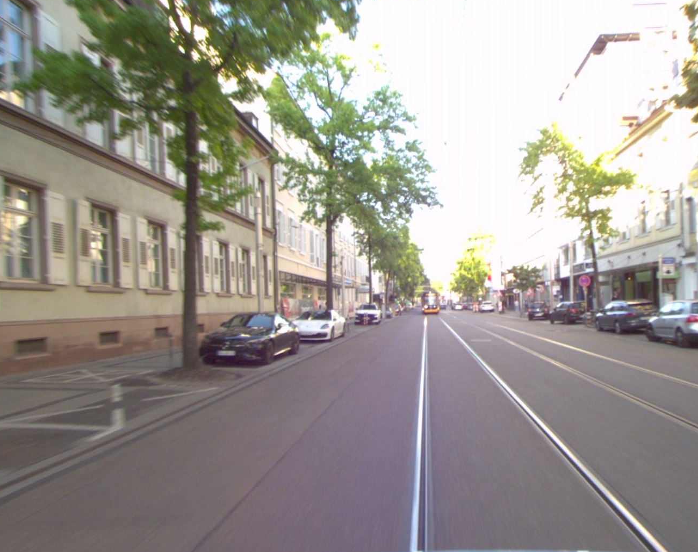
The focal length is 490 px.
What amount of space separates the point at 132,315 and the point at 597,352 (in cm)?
1470

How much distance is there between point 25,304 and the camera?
12.8 meters

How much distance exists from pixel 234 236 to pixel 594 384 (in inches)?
787

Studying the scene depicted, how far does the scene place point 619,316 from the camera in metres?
19.4

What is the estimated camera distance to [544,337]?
63.7 feet

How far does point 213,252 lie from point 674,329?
61.0 feet

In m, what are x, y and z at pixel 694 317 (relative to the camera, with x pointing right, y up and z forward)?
(10.19, -1.21, 12.94)

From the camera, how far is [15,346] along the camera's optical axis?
12398 mm

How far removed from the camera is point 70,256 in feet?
47.2

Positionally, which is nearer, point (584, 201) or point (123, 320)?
point (123, 320)

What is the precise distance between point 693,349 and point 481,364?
753cm

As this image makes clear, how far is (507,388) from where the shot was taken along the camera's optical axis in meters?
8.83

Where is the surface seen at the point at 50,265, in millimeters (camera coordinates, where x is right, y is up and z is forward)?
(-7290, 181, 13604)

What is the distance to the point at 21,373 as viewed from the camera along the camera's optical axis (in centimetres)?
1238

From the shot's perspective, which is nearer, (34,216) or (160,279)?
(34,216)

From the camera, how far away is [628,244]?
30338 mm

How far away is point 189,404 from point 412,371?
4886mm

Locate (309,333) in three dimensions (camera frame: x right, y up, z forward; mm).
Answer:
(-1428, -2526, 21189)

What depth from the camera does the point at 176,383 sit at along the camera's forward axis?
10.9 meters

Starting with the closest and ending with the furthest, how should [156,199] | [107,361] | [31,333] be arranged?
[31,333] < [107,361] < [156,199]

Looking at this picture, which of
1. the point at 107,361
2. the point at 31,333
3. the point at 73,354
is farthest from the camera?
the point at 107,361

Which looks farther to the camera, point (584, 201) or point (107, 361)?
point (584, 201)

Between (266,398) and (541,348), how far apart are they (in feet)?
32.6
